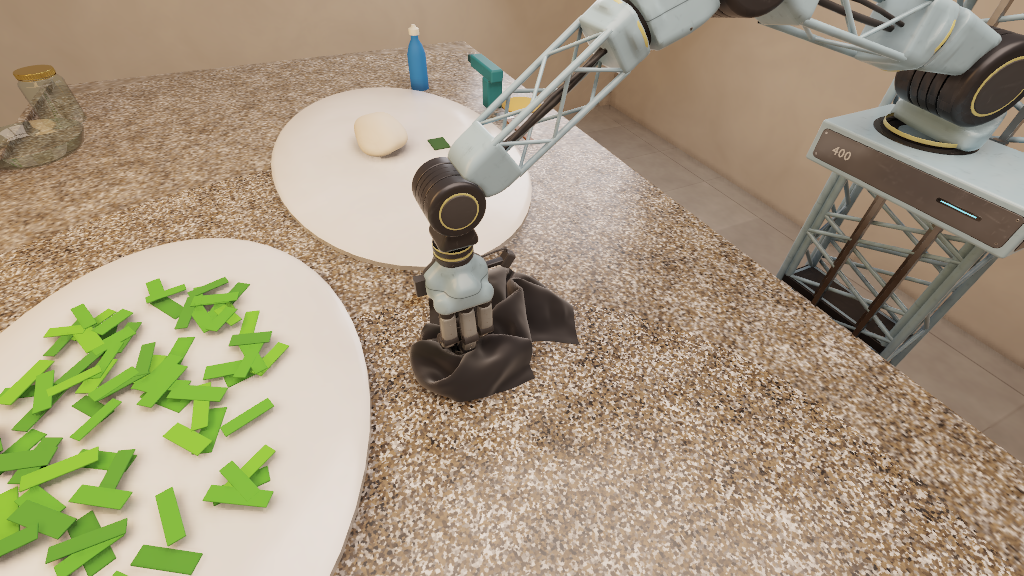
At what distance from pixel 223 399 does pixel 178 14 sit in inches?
102.43

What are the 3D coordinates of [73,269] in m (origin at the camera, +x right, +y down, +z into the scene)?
(-0.913, -0.039, 0.966)

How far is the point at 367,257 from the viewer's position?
0.99 m

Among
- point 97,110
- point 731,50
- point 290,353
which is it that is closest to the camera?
point 290,353

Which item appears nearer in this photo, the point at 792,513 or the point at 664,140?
the point at 792,513

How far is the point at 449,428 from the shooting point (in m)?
0.72

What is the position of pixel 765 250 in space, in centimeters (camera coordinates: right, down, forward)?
(134.1, -19.8, 245.6)

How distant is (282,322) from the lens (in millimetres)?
838

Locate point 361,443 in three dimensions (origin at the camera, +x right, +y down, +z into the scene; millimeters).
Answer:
(-219, 226, 676)

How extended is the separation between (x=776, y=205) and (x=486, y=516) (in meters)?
2.75

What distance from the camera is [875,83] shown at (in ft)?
6.89

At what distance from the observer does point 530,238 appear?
1.08 metres

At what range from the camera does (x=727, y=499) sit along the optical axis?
0.65 m

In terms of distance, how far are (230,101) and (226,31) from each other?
1258mm

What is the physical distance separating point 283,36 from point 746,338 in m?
2.89

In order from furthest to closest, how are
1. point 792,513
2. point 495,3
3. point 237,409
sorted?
point 495,3 → point 237,409 → point 792,513

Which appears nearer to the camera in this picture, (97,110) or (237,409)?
(237,409)

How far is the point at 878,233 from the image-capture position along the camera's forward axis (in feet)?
7.43

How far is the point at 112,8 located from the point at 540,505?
3.04 meters

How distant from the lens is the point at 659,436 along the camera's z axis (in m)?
0.71

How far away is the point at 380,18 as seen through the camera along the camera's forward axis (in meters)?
2.77

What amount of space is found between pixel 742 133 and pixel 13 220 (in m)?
3.17

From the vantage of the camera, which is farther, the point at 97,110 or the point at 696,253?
the point at 97,110
